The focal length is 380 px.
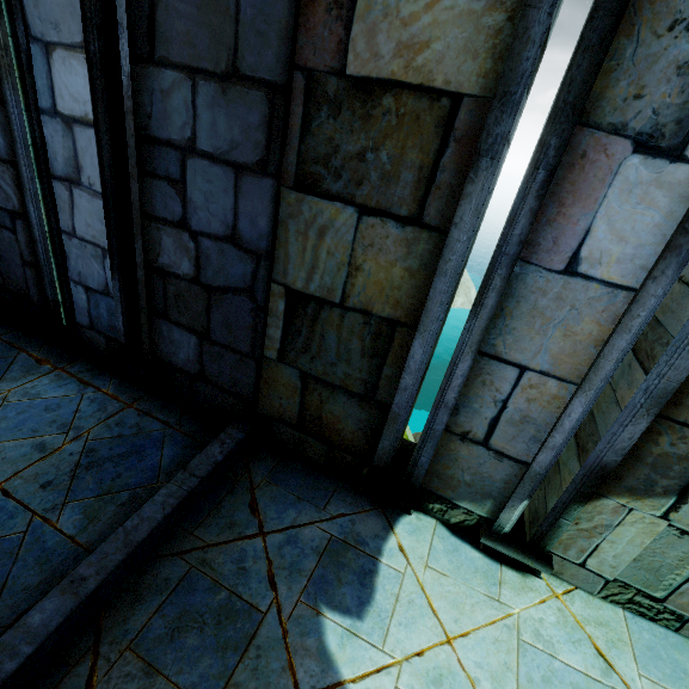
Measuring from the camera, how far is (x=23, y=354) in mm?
3730

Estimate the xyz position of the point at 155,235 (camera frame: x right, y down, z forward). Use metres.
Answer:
(-1.47, -0.84, 2.97)

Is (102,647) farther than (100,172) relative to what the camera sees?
No

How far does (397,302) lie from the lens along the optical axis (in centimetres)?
245

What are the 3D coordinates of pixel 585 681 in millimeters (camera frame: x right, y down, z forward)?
(1422, 1987, 2236)

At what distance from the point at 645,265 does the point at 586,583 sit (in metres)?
2.25

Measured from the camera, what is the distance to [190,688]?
185 centimetres

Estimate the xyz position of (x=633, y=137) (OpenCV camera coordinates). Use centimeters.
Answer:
(128, -91, 172)

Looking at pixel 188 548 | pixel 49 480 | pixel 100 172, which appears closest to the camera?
pixel 188 548

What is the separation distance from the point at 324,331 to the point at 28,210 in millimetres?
2982

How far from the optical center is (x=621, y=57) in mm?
1641

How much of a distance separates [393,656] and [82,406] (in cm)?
306

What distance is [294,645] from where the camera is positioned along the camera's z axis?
210cm

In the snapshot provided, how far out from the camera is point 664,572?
8.06ft

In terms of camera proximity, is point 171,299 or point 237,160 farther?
point 171,299

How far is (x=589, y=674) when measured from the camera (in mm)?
2274

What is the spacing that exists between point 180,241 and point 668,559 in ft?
12.9

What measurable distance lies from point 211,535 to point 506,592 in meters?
2.05

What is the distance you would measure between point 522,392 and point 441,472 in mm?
888

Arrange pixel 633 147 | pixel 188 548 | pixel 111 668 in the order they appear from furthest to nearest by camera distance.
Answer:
pixel 188 548, pixel 111 668, pixel 633 147

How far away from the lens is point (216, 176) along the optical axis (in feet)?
8.40

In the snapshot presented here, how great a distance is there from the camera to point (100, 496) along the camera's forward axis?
262 cm
